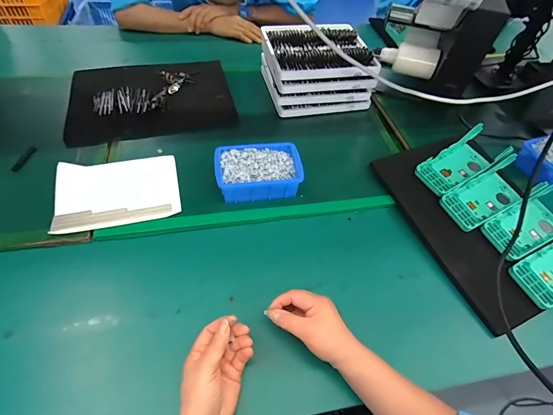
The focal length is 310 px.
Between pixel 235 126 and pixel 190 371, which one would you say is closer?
pixel 190 371

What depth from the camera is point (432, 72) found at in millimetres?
719

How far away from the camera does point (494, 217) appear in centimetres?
53.5

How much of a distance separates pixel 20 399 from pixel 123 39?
36.89 inches

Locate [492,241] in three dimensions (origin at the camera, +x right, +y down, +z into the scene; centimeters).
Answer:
(37.0, 5.7, 52.5)

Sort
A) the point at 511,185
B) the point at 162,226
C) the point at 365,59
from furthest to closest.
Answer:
the point at 365,59, the point at 511,185, the point at 162,226

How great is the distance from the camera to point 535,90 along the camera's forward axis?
561 millimetres

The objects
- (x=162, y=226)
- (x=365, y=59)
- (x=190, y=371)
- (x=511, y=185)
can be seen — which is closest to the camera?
(x=190, y=371)

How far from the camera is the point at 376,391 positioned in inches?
14.29

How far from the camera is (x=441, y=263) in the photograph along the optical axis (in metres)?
0.51

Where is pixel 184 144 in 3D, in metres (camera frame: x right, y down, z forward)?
(-0.190, -0.130, 0.631)

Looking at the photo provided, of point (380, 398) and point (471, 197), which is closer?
point (380, 398)

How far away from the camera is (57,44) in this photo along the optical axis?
879mm

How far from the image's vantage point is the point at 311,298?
1.317ft

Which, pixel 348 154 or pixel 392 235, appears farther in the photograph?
pixel 348 154

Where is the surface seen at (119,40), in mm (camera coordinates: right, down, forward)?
(-474, -501, 923)

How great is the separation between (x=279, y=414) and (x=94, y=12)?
2297mm

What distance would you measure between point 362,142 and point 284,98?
196 millimetres

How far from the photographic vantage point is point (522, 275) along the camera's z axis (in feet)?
1.61

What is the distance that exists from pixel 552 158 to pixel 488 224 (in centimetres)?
21.1

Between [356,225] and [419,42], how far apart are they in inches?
21.56

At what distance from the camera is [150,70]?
2.422ft

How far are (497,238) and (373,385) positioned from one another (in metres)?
0.34
